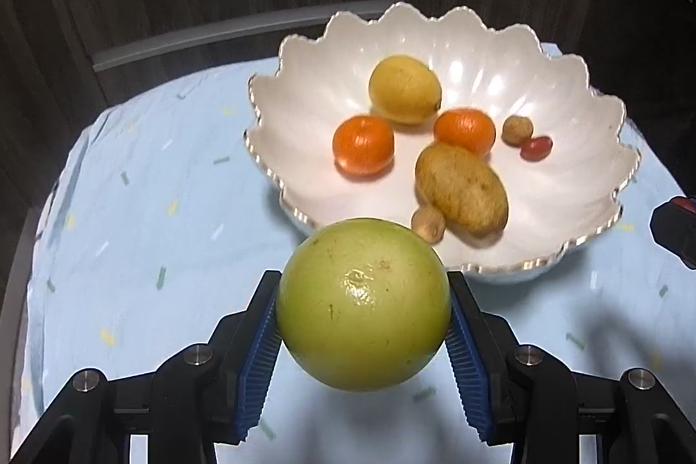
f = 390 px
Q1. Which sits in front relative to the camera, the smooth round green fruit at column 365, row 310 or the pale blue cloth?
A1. the smooth round green fruit

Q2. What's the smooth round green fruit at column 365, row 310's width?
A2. 4.3 cm

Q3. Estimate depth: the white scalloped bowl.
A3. 26.2 cm

